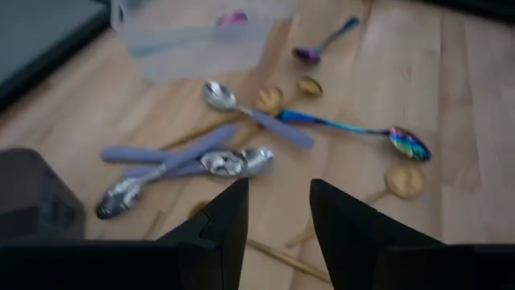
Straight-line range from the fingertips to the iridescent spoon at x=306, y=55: 0.334 m.
